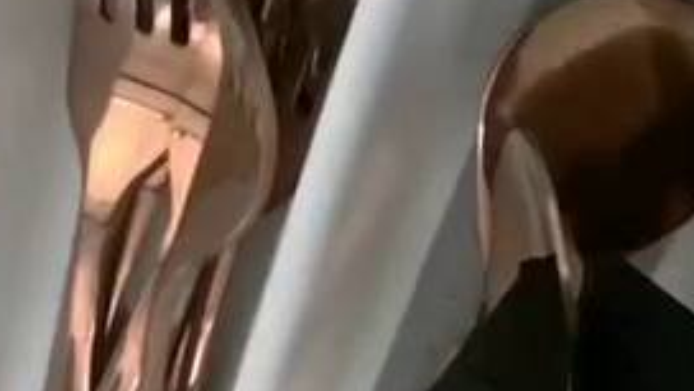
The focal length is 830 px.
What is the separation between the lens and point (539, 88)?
115 mm

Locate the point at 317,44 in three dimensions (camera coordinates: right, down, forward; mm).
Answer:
(-4, -22, 121)

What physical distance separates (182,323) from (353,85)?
0.048 metres

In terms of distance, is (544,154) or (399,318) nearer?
(544,154)

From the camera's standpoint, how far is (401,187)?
0.132m

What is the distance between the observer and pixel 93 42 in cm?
12.8

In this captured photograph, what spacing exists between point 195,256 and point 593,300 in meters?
0.067

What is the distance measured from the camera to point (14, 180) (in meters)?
0.140

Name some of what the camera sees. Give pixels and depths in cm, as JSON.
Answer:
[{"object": "copper spoon", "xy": [613, 116], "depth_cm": 11.3}]

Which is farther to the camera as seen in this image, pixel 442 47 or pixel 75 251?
pixel 75 251

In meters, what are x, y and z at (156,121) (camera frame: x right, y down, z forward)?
(-0.027, -0.011, 0.129)

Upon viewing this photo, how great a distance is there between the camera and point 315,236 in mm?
134

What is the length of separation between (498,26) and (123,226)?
0.216 feet

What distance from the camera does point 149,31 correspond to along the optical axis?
4.86 inches

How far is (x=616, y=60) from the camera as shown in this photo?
0.110 metres

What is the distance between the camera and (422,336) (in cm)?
14.5

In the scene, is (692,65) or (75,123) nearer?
(692,65)

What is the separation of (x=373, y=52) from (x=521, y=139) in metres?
0.025
